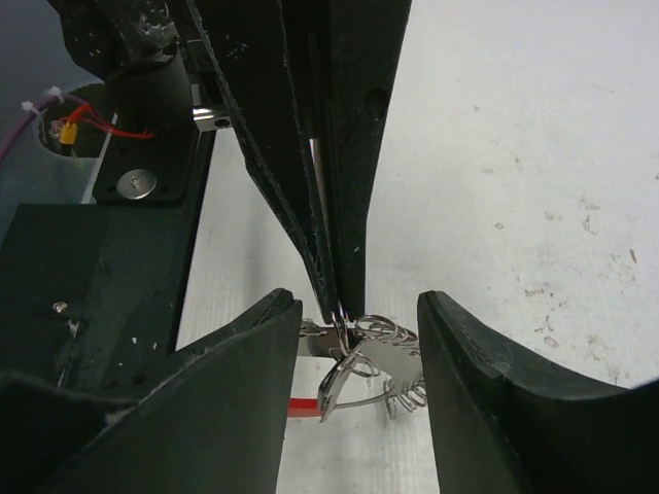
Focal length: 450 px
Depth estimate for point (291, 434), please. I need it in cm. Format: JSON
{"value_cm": 27.6}

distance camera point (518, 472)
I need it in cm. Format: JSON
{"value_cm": 5.9}

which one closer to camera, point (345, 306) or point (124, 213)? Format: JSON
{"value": "point (345, 306)"}

